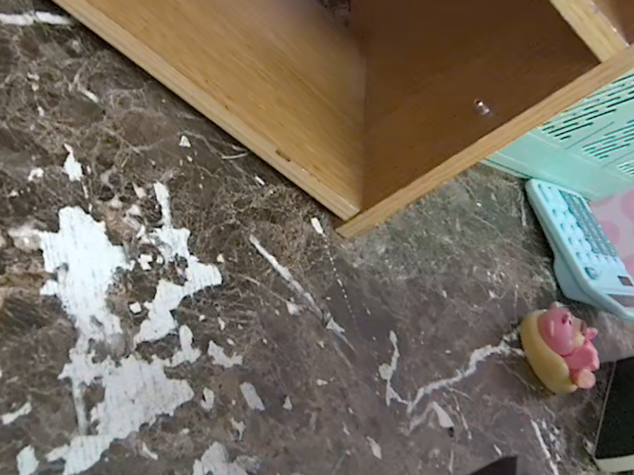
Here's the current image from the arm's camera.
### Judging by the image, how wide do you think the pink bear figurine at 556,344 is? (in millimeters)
Approximately 49 mm.

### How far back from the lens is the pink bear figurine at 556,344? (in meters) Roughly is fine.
The pink bear figurine at 556,344 sits about 0.47 m away.

